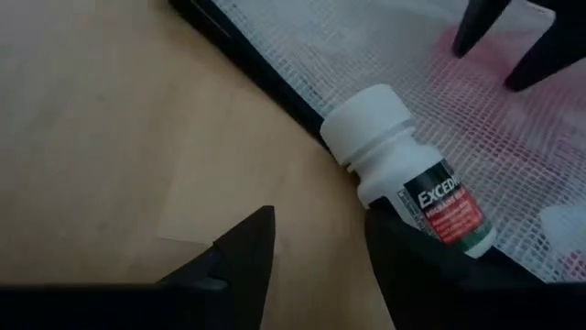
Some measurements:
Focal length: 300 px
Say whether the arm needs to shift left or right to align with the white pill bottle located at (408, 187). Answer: Right.
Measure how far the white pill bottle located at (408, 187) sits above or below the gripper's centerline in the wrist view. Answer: 1.6 cm up.
